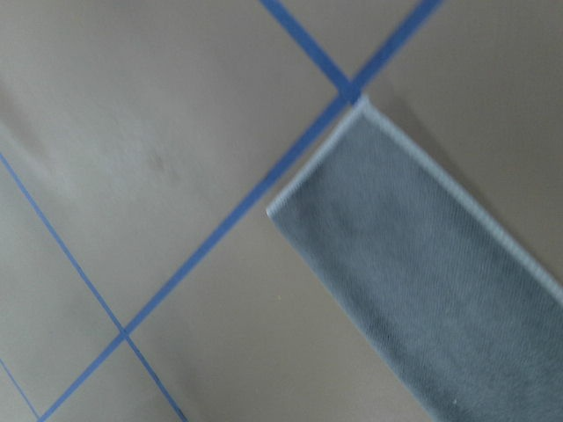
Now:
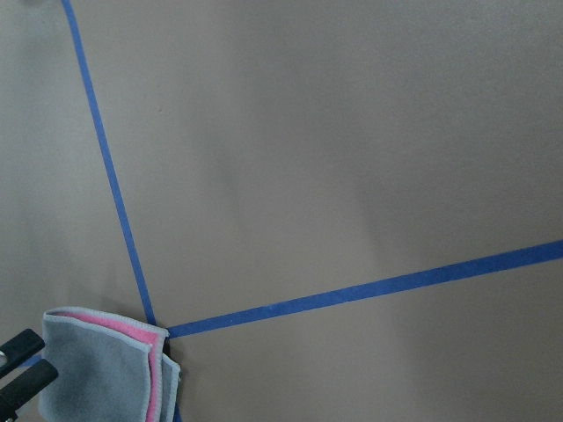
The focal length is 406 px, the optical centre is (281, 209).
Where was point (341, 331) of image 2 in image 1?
out of view
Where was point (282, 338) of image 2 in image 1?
out of view
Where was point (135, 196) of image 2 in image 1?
out of view
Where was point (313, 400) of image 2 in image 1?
out of view
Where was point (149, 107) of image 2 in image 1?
out of view
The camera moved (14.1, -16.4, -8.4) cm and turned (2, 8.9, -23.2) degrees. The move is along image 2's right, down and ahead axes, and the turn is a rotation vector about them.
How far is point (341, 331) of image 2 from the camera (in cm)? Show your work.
Match in image 1: out of view, so can't triangulate
Estimated depth ≈ 28.9 cm
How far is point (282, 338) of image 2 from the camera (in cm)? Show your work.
Match in image 1: out of view, so can't triangulate
Estimated depth ≈ 30.9 cm
